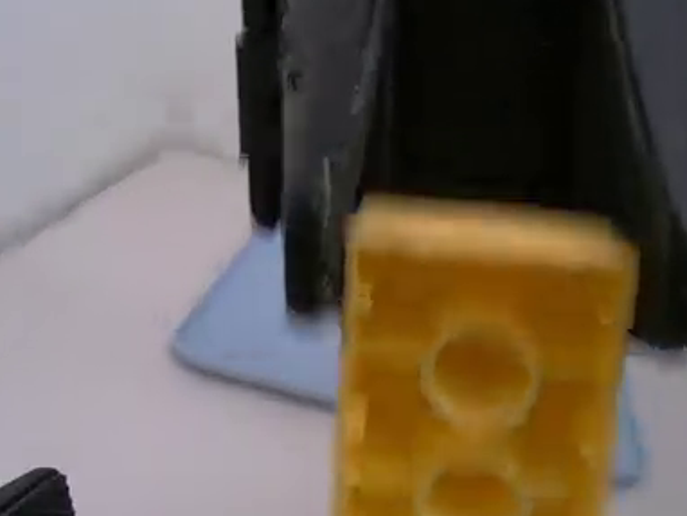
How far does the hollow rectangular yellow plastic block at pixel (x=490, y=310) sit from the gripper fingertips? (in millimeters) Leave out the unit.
34
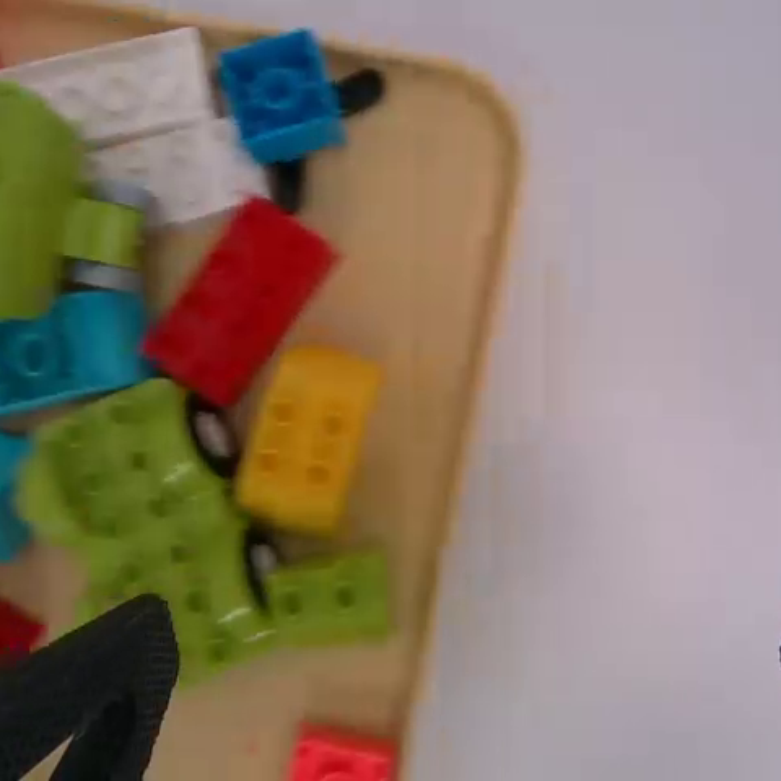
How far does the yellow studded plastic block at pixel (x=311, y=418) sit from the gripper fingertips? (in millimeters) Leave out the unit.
125
